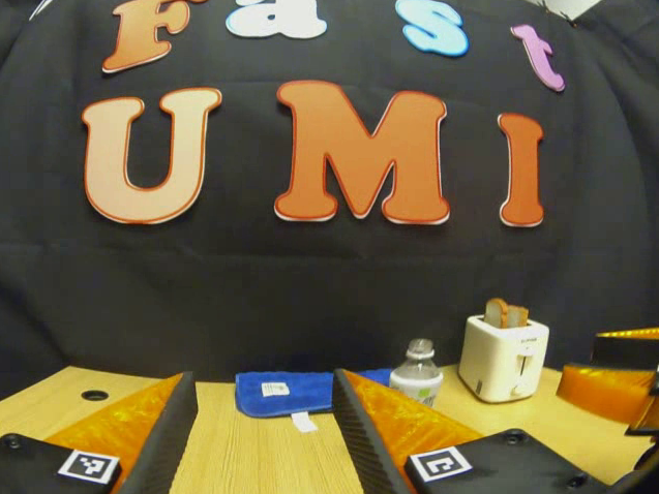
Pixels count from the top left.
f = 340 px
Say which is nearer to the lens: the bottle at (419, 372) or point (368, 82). bottle at (419, 372)
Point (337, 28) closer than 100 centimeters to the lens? Yep.
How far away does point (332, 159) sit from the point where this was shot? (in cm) 62.9
